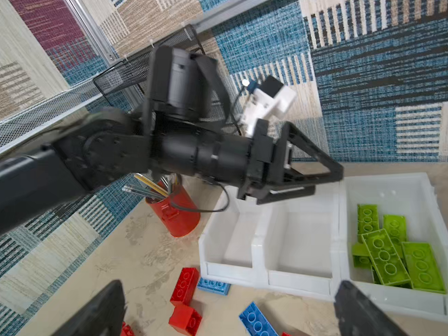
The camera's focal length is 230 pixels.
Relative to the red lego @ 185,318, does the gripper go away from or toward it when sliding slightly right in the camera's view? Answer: Away from
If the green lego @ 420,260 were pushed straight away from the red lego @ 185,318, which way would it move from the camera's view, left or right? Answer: Right
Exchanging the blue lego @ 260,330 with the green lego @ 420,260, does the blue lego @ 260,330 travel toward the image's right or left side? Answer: Right
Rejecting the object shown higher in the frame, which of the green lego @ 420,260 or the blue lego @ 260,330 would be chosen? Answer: The blue lego
